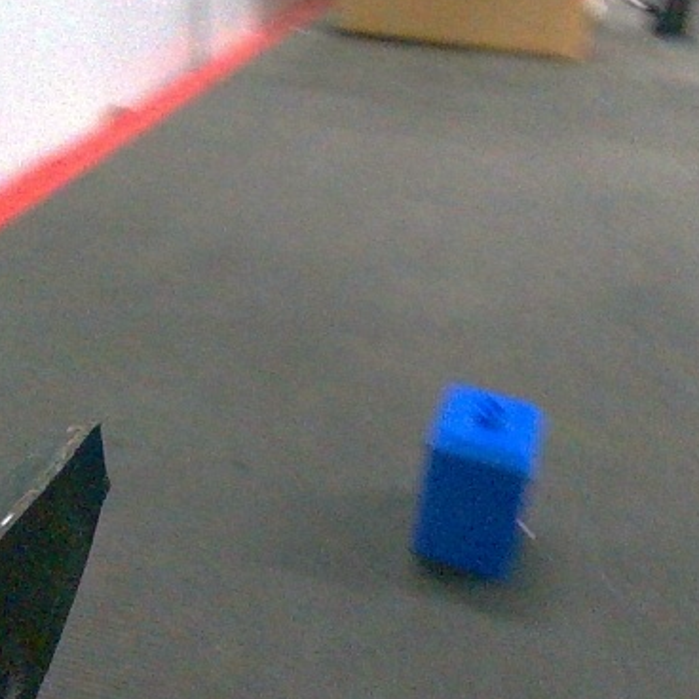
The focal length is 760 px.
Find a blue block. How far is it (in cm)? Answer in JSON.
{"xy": [487, 437], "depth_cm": 32.8}
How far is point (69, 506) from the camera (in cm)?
9.0
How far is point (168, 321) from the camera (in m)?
0.53
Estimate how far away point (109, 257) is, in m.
0.60
